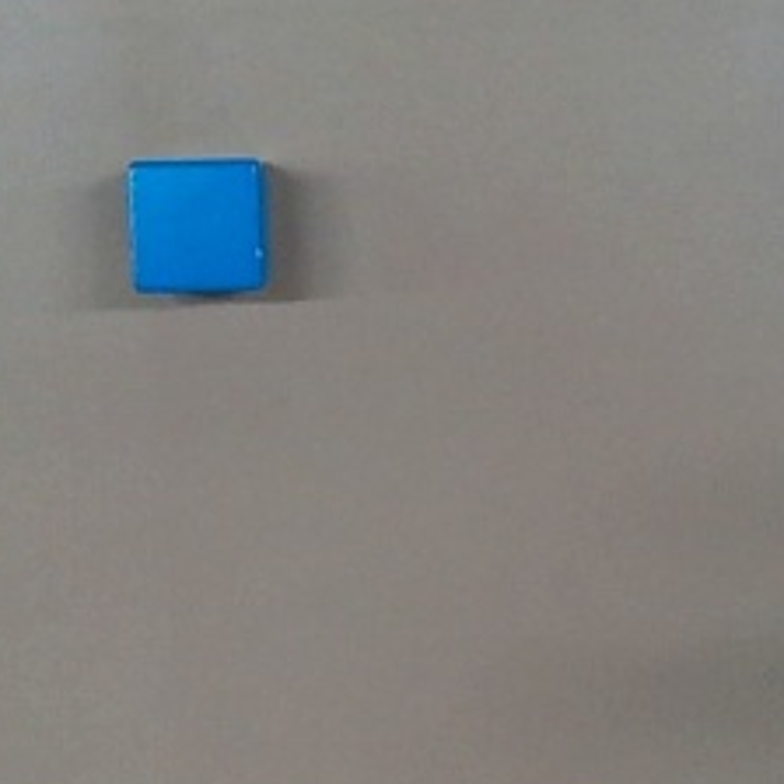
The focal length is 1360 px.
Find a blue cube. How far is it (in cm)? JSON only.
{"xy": [190, 211], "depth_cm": 50.9}
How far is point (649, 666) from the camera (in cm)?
59.6
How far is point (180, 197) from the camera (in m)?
0.507
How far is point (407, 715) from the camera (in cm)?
60.1
